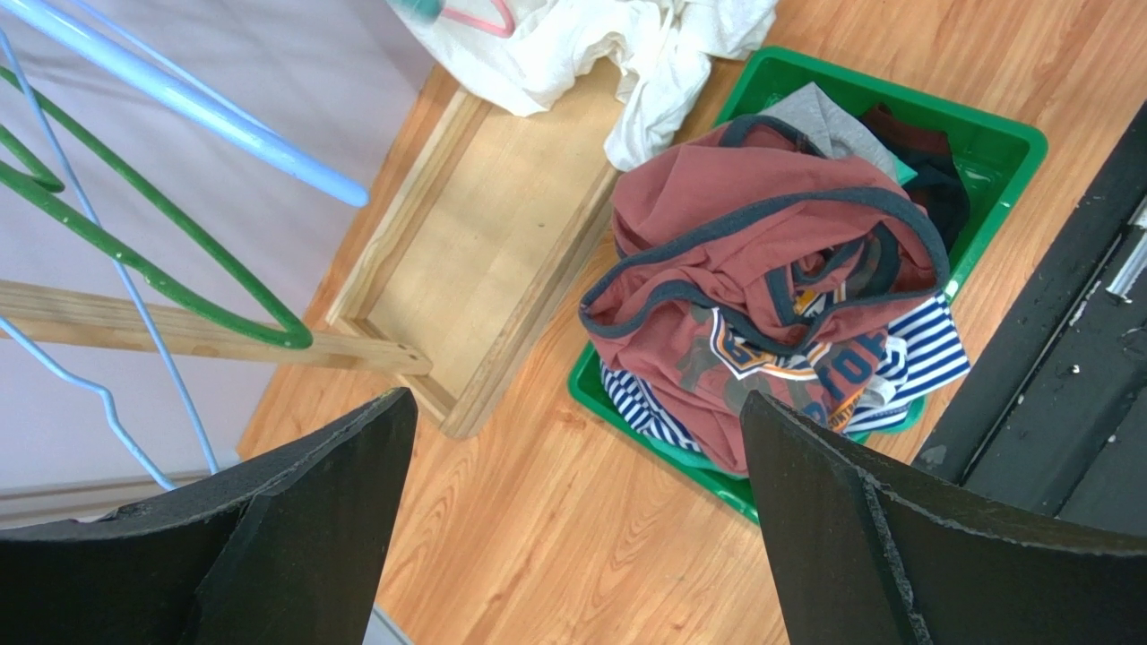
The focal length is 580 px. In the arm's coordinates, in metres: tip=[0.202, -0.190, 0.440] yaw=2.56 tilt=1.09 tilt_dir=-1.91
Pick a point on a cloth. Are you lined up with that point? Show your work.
Cloth: at (782, 247)
Going straight down, the gripper lands at: (775, 421)
Offset right in the picture ≈ 0.029 m
Offset up in the picture ≈ 0.110 m
Picture right, in the arm's axes = (cos(yaw), sin(yaw)) = (cos(2.56), sin(2.56)) = (-0.836, 0.549)
Picture up, in the arm's axes = (-sin(yaw), cos(yaw)) = (-0.549, -0.836)
Move = offset right × picture right + offset up × picture up = 0.029 × (-0.836, 0.549) + 0.110 × (-0.549, -0.836) = (-0.085, -0.076) m
New position = tip + move = (0.202, -0.190) + (-0.085, -0.076) = (0.117, -0.266) m
Length of the move = √((-0.085)² + (-0.076)²) = 0.114 m
Lined up (within 0.02 m)? 0.114 ≥ 0.02, so no
